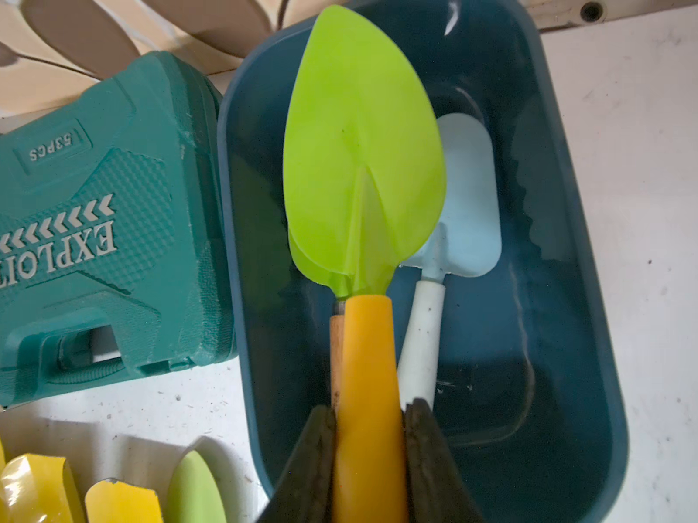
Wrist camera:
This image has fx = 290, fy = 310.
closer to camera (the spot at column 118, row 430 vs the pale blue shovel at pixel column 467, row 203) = the pale blue shovel at pixel column 467, row 203
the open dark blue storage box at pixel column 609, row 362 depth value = 117 mm
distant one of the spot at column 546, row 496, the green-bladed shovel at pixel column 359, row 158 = the spot at column 546, row 496
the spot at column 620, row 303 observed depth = 166 mm
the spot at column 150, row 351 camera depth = 180 mm
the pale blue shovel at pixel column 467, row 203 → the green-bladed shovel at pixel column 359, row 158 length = 98 mm
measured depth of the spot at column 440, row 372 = 188 mm
